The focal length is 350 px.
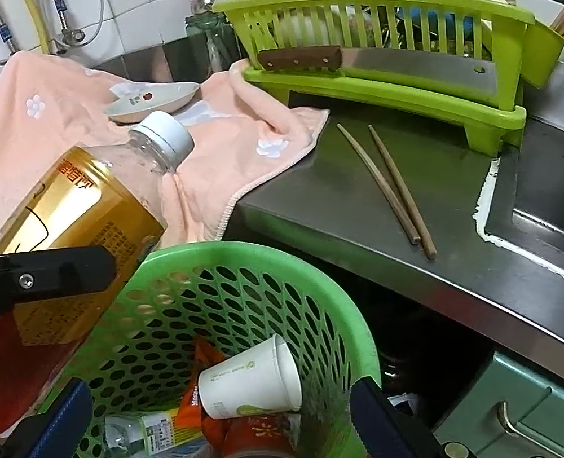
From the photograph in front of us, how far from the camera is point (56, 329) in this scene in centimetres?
11.8

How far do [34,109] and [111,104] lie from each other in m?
0.16

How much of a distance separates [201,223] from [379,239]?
169mm

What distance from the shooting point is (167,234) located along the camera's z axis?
12.95 inches

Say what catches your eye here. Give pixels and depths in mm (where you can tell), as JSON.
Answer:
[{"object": "peach towel", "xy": [38, 129], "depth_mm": 516}, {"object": "paper cup", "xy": [253, 383], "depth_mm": 288}, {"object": "lime dish rack", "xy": [377, 44], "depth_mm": 354}, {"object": "small bottle", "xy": [140, 428], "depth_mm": 253}, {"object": "red cup", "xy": [259, 450], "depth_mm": 251}, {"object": "green mesh basket", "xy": [276, 264]}]

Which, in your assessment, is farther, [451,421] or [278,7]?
[278,7]

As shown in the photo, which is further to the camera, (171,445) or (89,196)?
(171,445)

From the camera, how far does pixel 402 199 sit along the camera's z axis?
288 mm

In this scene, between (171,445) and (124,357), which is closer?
(171,445)

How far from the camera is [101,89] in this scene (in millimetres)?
600

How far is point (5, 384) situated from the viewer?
102mm

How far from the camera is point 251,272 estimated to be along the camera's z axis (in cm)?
30.9

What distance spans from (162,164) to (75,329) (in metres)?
0.09

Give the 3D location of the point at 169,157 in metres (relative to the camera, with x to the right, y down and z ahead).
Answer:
(-0.052, -0.035, 0.156)

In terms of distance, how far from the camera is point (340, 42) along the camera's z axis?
0.38m

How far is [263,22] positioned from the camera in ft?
1.35

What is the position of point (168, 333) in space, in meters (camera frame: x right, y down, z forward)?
(-0.120, 0.111, 0.345)

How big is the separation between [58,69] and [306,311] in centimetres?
64.7
